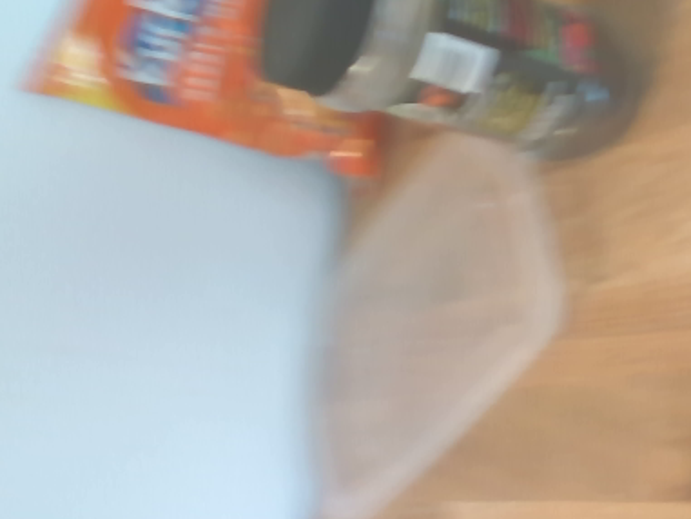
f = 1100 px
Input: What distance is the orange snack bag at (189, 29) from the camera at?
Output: 64.2 cm
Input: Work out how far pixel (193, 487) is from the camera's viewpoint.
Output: 62.4 cm
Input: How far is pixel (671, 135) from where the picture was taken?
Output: 44.1 cm
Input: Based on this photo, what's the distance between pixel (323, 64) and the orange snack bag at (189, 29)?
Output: 25.6 cm
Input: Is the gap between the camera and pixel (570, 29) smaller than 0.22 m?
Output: no
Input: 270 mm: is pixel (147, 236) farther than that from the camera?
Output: yes
